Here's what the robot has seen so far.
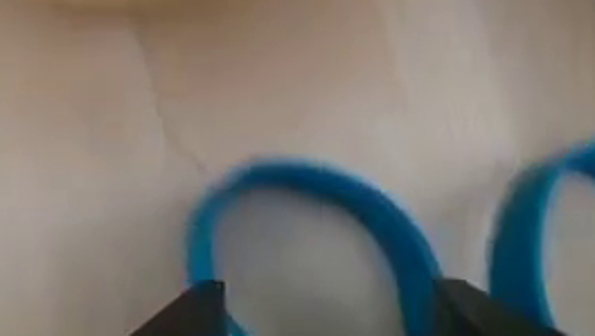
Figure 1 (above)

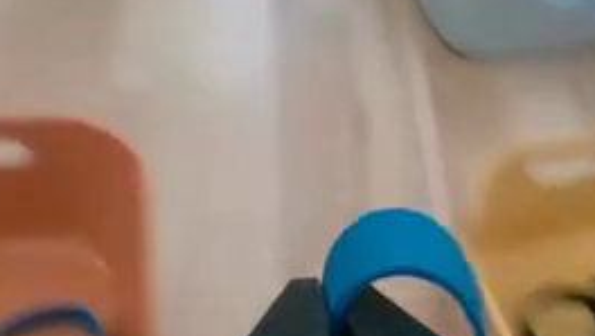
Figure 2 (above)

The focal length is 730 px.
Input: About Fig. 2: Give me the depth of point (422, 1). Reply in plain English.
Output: By my estimate, point (422, 1) is 49.4 centimetres from the camera.
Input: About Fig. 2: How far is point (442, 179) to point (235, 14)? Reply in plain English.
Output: Straight-line distance, point (442, 179) to point (235, 14): 16.4 centimetres.
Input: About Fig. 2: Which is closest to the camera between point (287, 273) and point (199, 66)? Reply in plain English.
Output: The nearer to the camera, of point (287, 273) and point (199, 66), is point (287, 273).
